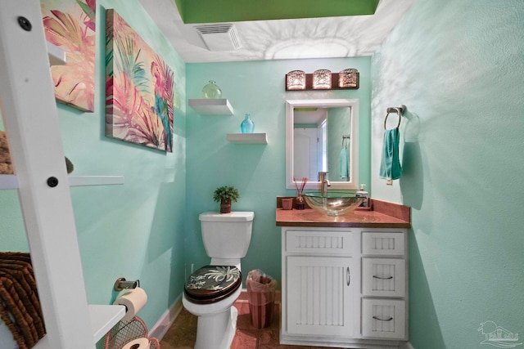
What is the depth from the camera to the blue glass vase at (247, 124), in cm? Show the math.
Edge pixels: (247, 113), (247, 133)
Real size across the line of sight ≈ 17.5 cm
Apparent size = 133 - 113 = 20 px
Focal length ≈ 220 px
Distance from the camera = focal length × real size / apparent size = 220 × 17.5 / 20 = 192.5 cm
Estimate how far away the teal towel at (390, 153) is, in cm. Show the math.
Edge pixels: (390, 129), (390, 179)
Real size across the line of sight ≈ 33.6 cm
Apparent size = 179 - 129 = 50 px
Distance from the camera = focal length × real size / apparent size = 220 × 33.6 / 50 = 147.8 cm
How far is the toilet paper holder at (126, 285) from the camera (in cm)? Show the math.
Edge pixels: (113, 286), (140, 281)
Real size across the line of sight ≈ 13.7 cm
Apparent size = √((140 - 113)² + (286 - 281)²) = 27 px
Distance from the camera = focal length × real size / apparent size = 220 × 13.7 / 27 = 111.6 cm
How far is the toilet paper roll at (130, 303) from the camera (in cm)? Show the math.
Edge pixels: (145, 292), (121, 319)
Real size across the line of sight ≈ 18.4 cm
Apparent size = √((145 - 121)² + (319 - 292)²) = 36 px
Distance from the camera = focal length × real size / apparent size = 220 × 18.4 / 36 = 112.4 cm
